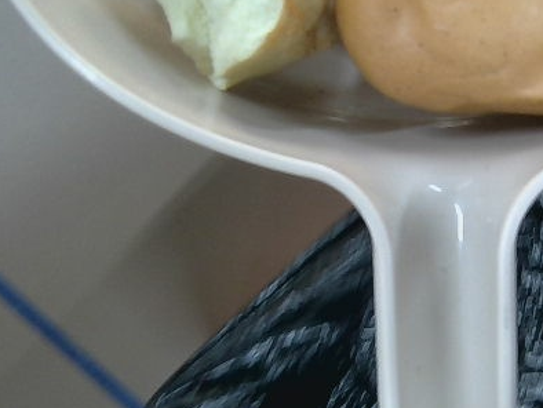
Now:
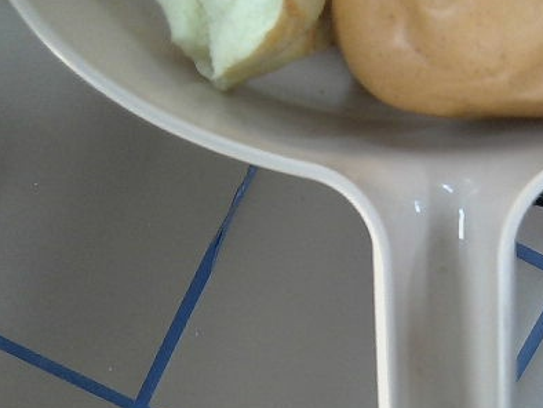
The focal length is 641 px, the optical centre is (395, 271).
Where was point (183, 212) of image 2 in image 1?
out of view
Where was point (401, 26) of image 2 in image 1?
moved
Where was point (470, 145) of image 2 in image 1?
moved
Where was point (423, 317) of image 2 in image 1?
moved
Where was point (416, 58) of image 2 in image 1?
moved
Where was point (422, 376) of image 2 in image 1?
moved
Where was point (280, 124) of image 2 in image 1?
moved
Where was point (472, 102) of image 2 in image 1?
moved
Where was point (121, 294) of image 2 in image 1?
out of view
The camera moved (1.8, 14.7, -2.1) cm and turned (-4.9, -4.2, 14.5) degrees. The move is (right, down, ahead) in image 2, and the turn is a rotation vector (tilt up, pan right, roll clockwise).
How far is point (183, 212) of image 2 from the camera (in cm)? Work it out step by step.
Match in image 1: out of view, so can't triangulate
Estimated depth ≈ 46.5 cm
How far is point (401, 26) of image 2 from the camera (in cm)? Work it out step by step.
Match in image 1: it moved, so can't triangulate
Estimated depth ≈ 13.9 cm
